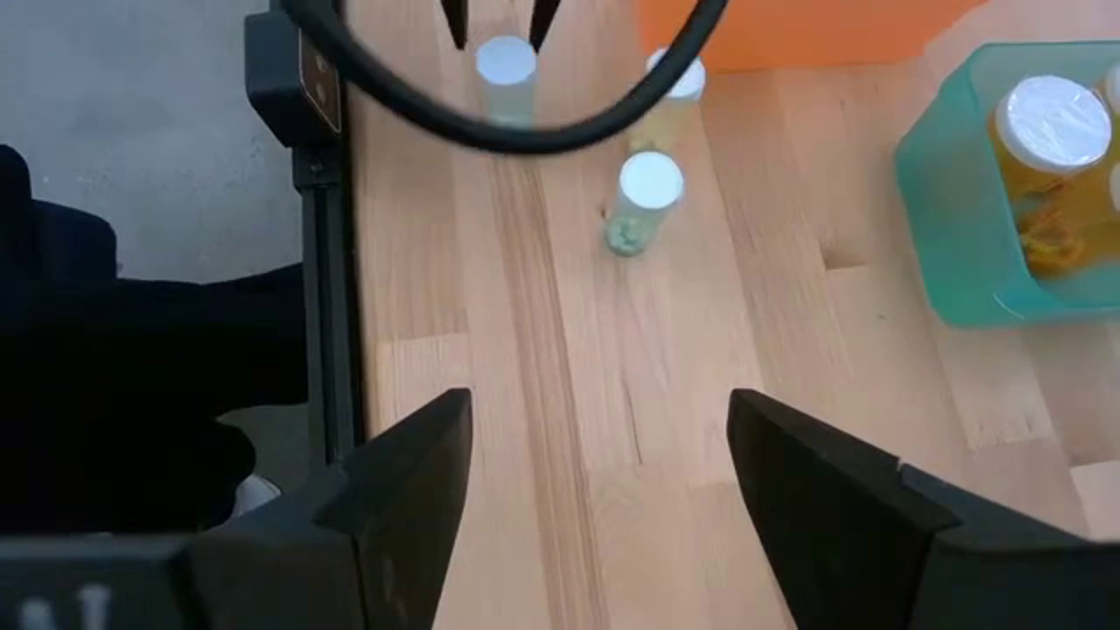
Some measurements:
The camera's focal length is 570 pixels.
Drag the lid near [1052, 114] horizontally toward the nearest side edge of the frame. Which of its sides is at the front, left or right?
right
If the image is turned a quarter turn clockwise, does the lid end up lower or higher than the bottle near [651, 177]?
lower
